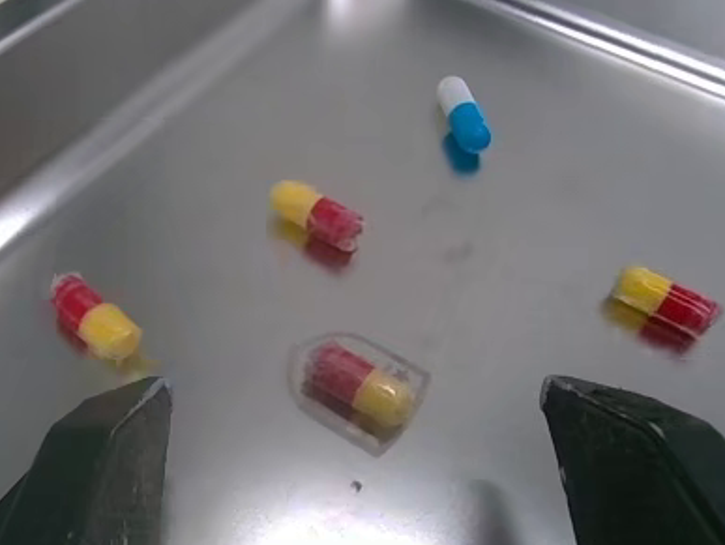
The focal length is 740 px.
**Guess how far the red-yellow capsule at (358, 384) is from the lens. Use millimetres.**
Its depth is about 124 mm.

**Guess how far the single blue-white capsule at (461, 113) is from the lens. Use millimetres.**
Its depth is about 172 mm.

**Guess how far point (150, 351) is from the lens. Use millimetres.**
Its depth is about 128 mm.

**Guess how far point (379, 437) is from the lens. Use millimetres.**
Its depth is about 122 mm.

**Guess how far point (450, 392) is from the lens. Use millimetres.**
Its depth is about 130 mm.

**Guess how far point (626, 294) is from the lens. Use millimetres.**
Its depth is about 146 mm.

